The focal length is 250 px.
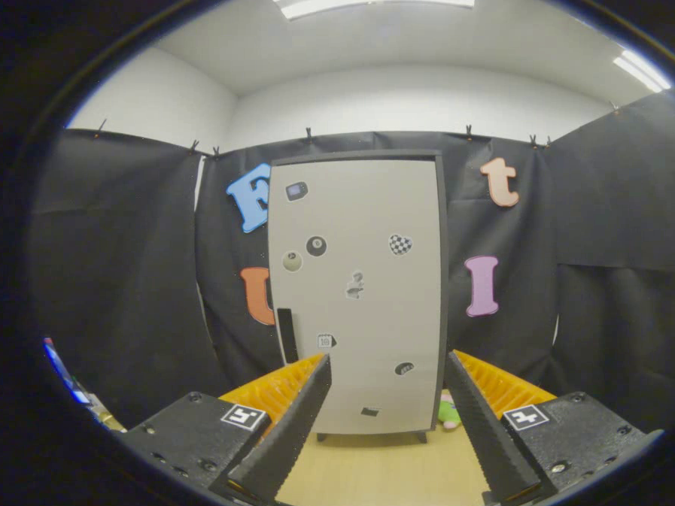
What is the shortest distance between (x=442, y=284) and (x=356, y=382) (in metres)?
0.324

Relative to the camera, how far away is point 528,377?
0.772m

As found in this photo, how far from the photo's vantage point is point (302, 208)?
0.516 metres

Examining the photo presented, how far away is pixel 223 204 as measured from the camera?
123.6cm

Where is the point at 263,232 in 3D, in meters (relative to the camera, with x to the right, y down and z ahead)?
(-0.363, -0.114, 1.155)

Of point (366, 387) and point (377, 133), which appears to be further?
point (377, 133)

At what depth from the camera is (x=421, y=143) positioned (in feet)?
3.339

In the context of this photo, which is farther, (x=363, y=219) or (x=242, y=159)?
(x=242, y=159)

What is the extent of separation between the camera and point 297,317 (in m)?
0.515

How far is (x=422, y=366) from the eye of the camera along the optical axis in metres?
0.465

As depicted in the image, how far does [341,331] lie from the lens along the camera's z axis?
0.496 m

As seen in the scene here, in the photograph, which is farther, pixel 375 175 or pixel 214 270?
pixel 214 270

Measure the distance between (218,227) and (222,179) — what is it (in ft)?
1.068

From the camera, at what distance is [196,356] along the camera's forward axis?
104.4 cm

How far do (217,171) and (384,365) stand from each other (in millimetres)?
1397

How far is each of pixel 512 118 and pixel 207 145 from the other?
70.20 inches

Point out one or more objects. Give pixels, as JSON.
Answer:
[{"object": "light wooden floor", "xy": [383, 468]}]

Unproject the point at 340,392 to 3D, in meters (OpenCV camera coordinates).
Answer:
(-0.008, 0.380, 0.505)
